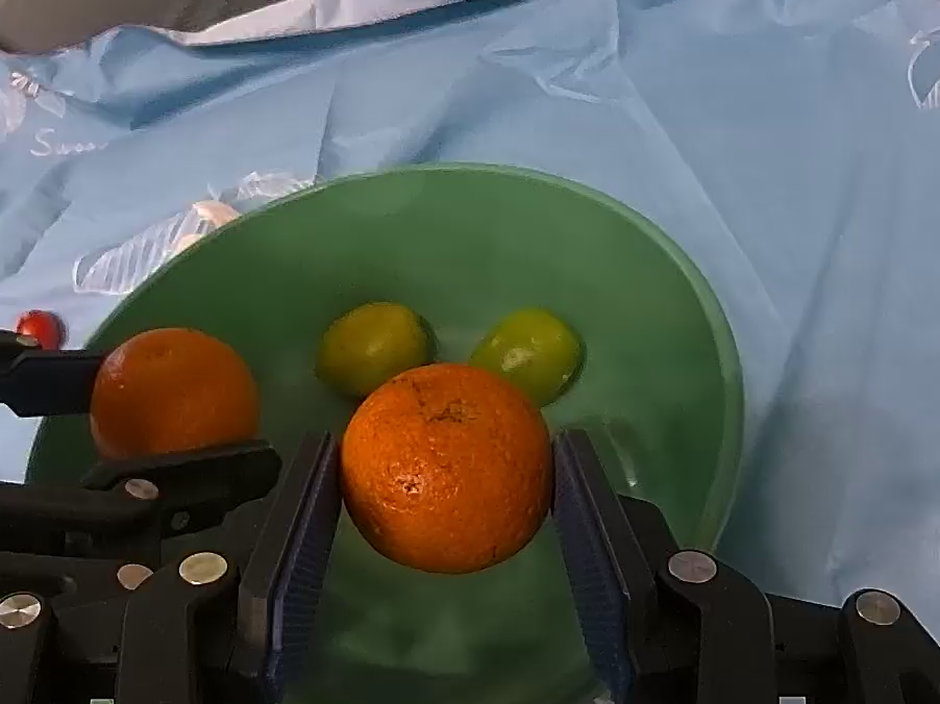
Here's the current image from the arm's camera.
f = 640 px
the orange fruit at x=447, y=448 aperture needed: 3.6 centimeters
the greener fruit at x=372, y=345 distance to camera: 24.2 centimeters
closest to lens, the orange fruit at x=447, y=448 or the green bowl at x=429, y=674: the orange fruit
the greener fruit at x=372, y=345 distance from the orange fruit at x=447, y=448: 14.1 centimeters
